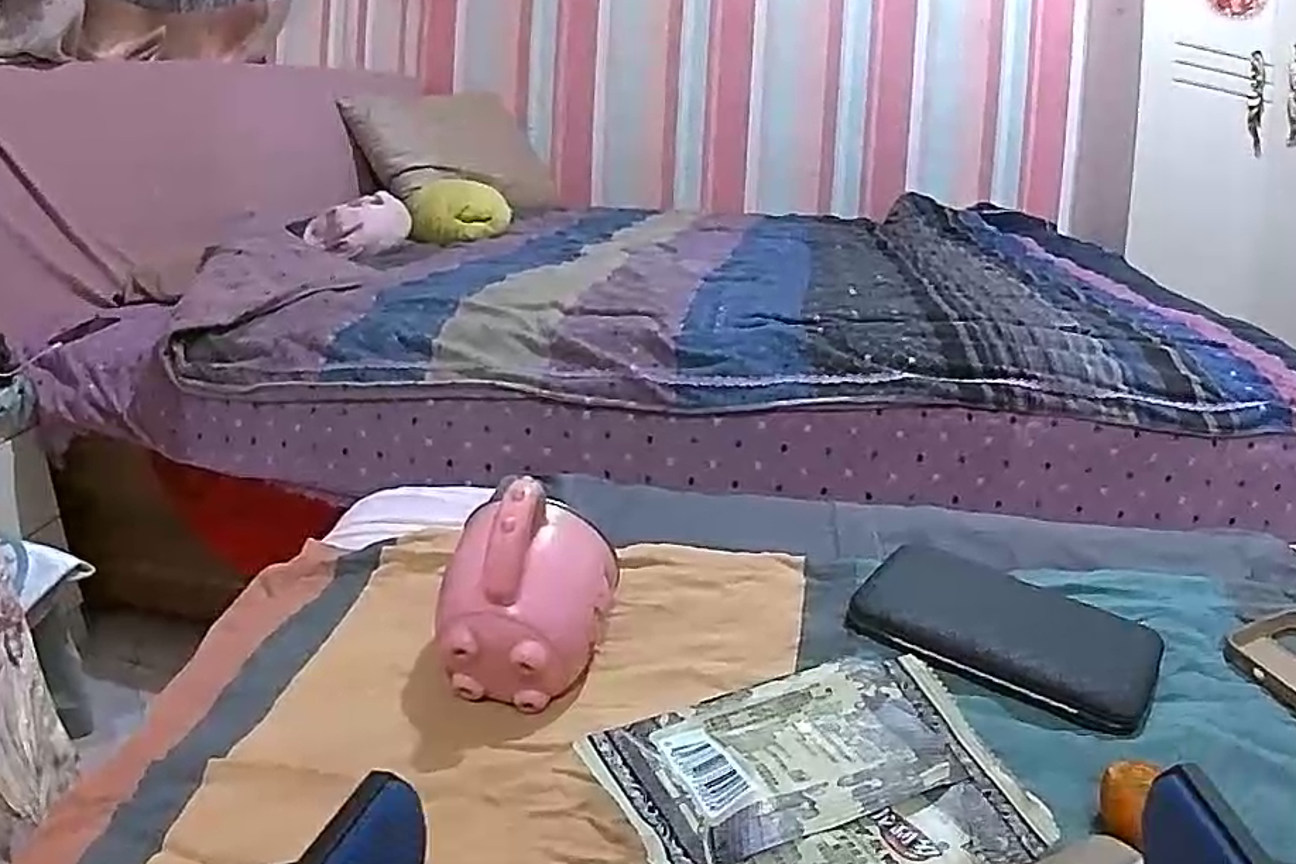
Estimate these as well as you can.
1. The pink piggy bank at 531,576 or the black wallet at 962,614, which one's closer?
pink piggy bank
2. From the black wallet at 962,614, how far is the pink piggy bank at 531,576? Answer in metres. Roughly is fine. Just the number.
0.21
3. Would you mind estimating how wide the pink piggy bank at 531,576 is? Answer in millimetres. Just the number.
73
